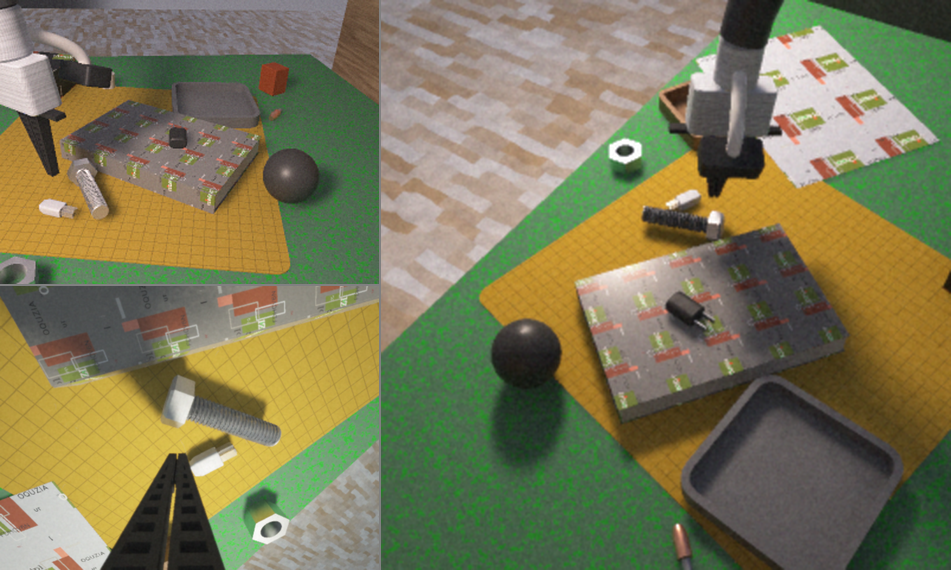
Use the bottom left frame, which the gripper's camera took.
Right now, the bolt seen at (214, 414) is 0.040 m from the gripper tips.
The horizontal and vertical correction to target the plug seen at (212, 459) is 0.028 m to the right and 0.016 m down.
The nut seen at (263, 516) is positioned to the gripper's right.
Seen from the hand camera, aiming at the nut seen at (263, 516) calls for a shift down.
